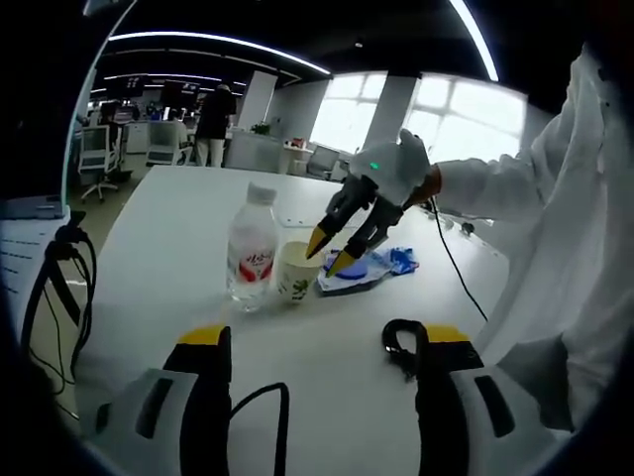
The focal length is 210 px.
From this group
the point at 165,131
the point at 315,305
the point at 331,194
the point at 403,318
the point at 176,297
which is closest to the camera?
the point at 176,297

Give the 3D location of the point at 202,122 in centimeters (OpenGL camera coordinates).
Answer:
(-152.9, 143.5, -201.9)

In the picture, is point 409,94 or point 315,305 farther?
point 409,94

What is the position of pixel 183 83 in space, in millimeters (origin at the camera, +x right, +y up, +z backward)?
(-2091, 2277, -1939)

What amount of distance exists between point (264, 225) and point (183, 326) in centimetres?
17.1

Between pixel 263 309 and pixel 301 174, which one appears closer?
pixel 263 309

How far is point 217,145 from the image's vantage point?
2.224 metres

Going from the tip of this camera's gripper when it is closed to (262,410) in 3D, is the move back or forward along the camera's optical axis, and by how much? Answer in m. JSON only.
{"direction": "forward", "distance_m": 0.028}

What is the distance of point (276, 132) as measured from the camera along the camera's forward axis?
5506 mm

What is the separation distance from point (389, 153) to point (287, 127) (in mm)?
5808

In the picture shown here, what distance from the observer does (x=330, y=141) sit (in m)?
3.967

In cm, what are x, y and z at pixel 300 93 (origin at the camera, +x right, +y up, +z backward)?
(-62.7, 385.6, -467.5)

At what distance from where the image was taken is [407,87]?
247.5cm

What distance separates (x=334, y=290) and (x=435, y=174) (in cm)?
25.3

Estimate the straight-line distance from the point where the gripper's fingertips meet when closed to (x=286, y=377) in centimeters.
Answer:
14.2

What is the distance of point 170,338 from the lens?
0.589ft

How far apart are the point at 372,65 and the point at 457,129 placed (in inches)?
85.84

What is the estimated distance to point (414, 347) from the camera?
0.952 feet

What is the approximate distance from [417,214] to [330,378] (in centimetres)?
134.7

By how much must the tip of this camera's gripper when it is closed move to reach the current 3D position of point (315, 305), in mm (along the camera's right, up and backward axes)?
(-11, -62, -202)

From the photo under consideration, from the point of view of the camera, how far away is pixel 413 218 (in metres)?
1.183

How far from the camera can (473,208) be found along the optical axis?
26.1 centimetres

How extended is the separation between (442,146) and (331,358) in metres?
2.913

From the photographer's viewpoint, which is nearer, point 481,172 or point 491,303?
point 481,172

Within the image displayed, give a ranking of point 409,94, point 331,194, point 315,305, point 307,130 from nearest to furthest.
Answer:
point 315,305 < point 331,194 < point 409,94 < point 307,130

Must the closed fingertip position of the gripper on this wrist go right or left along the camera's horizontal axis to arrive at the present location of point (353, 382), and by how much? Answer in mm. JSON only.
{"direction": "right", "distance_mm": 40}

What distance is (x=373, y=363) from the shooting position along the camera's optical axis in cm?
24.9
